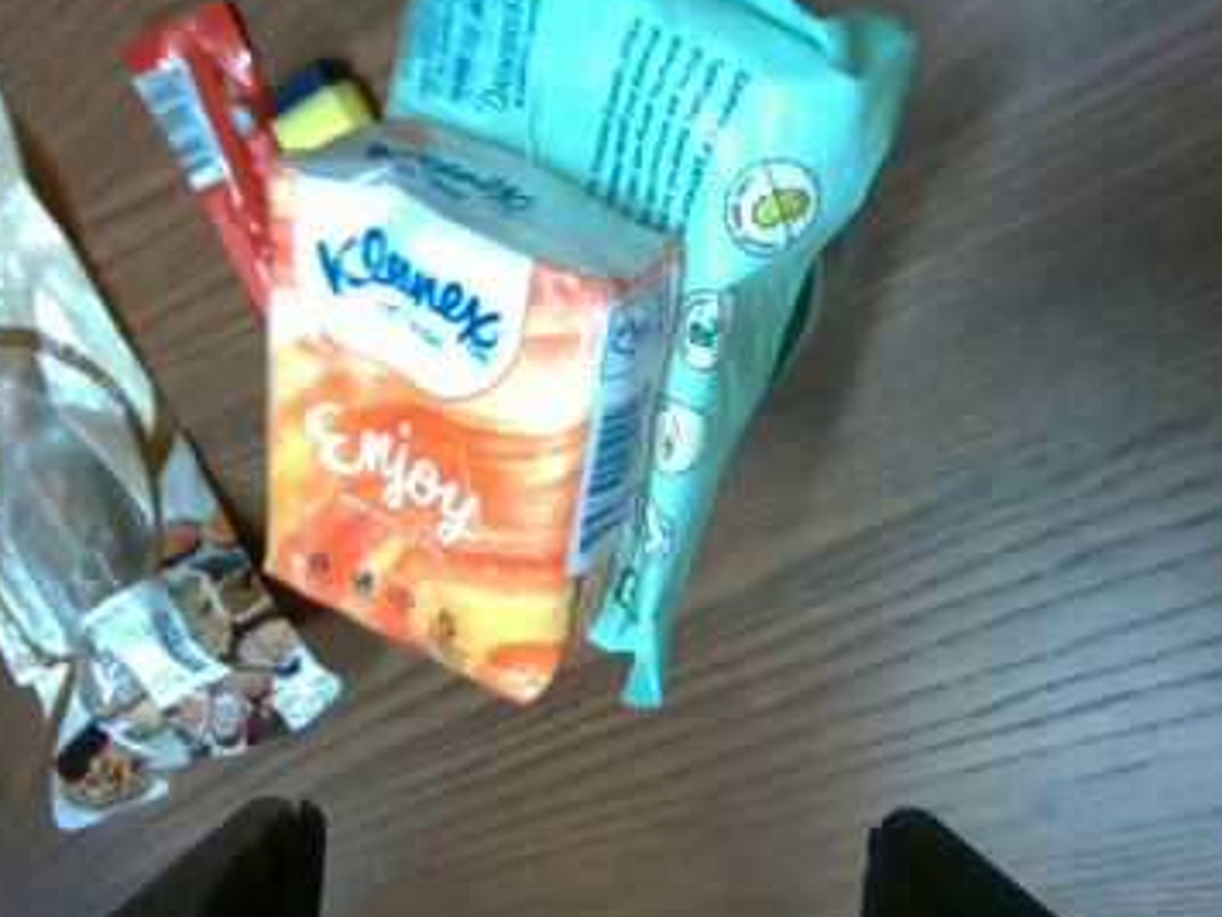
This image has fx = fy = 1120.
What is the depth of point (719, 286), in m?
0.15
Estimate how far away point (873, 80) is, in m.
0.14
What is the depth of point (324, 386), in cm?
16.4
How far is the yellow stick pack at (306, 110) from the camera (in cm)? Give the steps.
Physical span ≈ 2.4 cm
Opposite edges: (272, 128), (355, 86)
Apparent span = √((355 − 272)² + (128 − 86)²) = 93 px
Depth = focal length × physical span ÷ apparent span = 1120 × 2.4 ÷ 93 = 28.9 cm
